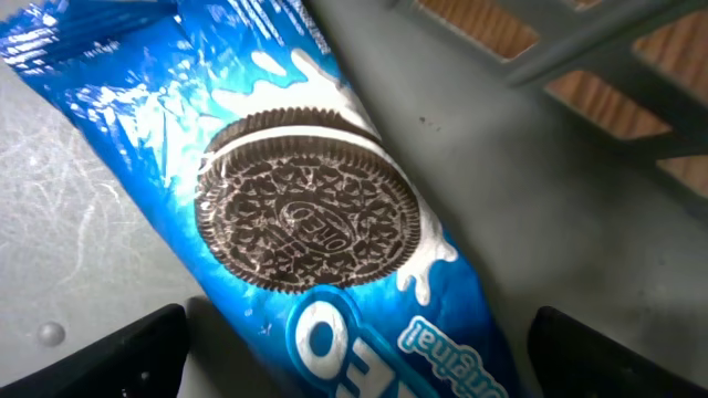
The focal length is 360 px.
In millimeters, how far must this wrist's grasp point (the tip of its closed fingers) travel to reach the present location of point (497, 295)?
44

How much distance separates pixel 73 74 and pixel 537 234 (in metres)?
0.121

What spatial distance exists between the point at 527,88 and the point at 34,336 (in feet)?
0.468

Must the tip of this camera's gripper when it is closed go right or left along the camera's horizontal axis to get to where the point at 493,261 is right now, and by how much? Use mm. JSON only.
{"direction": "right", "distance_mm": 41}

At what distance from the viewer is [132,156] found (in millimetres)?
73

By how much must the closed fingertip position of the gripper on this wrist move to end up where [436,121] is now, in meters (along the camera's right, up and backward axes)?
(0.023, 0.055, -0.003)

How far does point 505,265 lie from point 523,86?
50 millimetres

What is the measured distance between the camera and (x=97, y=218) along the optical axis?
0.301 feet

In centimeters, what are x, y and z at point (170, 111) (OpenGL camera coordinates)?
(-3.7, 1.8, -7.2)

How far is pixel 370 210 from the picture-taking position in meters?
0.081

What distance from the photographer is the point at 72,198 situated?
3.57 inches

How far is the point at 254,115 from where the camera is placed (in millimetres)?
73

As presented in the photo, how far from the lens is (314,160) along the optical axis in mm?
76

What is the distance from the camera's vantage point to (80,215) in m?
0.091

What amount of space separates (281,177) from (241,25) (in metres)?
0.032

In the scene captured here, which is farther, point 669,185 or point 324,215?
point 669,185

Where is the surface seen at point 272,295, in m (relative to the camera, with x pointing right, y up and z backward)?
(-0.018, -0.021, -0.077)

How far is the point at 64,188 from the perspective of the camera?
9.0 cm

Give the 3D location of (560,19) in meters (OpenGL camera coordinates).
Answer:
(0.037, 0.033, -0.065)

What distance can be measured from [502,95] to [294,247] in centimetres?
6.7

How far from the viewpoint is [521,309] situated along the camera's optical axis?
0.107 meters

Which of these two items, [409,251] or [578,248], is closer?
[409,251]
